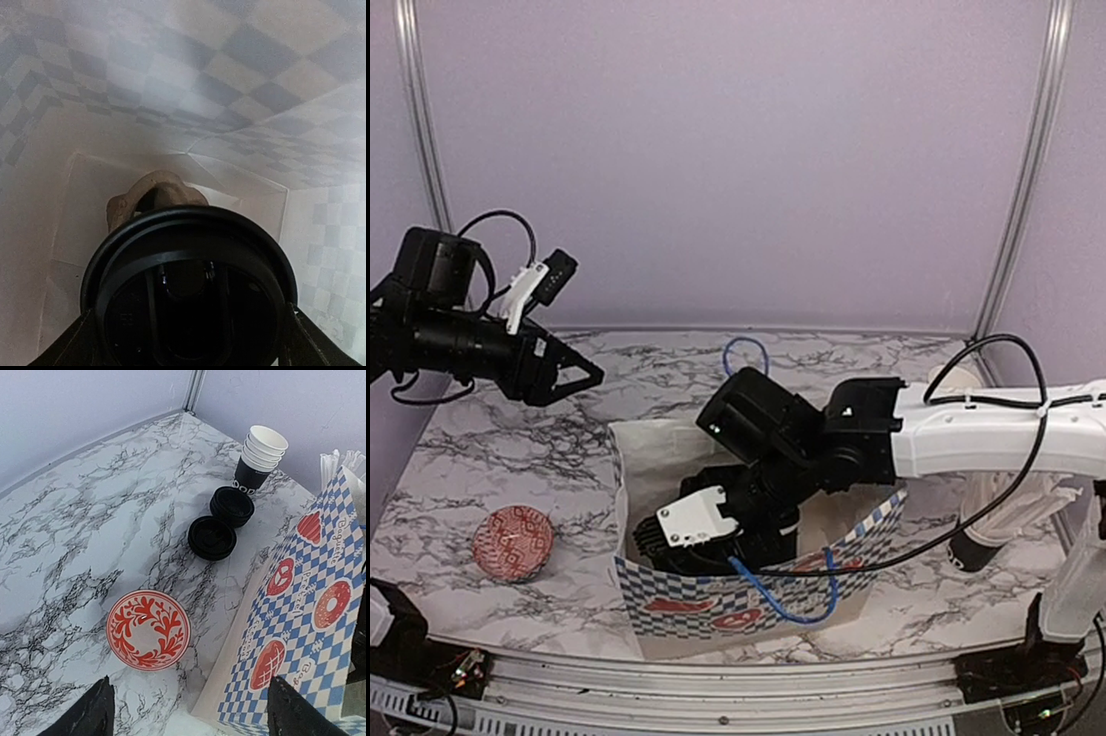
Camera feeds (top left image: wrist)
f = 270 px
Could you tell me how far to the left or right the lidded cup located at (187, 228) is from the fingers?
1 mm left
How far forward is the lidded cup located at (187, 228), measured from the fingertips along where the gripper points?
14 mm
